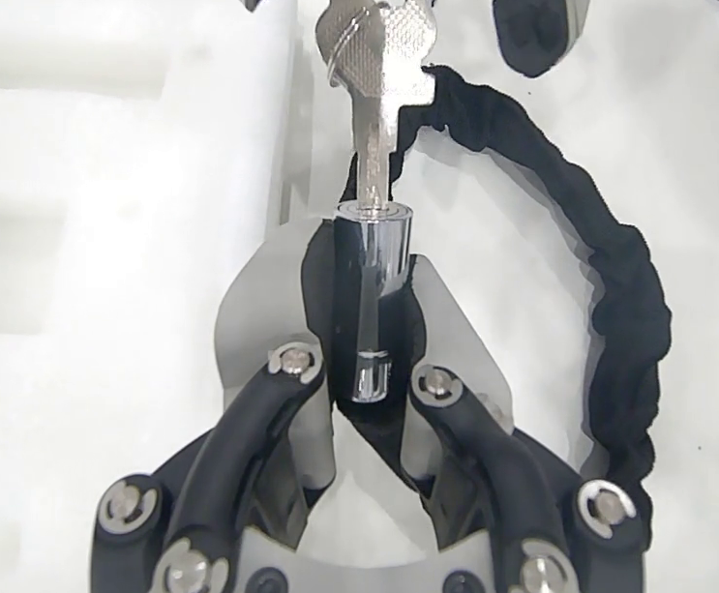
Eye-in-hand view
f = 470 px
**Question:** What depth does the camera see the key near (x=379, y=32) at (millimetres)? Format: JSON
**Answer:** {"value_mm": 104}

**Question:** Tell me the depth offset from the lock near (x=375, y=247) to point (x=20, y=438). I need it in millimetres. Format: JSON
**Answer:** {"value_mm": 38}

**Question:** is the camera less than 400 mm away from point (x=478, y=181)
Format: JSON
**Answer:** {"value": true}

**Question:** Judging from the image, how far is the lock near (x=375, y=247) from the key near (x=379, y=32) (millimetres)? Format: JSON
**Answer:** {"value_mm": 51}

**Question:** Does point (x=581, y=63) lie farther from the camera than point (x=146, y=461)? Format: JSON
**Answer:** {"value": true}

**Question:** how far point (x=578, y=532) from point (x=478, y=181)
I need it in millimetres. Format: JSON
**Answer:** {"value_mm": 179}

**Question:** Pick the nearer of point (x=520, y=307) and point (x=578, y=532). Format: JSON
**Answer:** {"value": "point (x=578, y=532)"}

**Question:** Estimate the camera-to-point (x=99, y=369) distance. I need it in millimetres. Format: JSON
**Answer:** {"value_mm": 157}

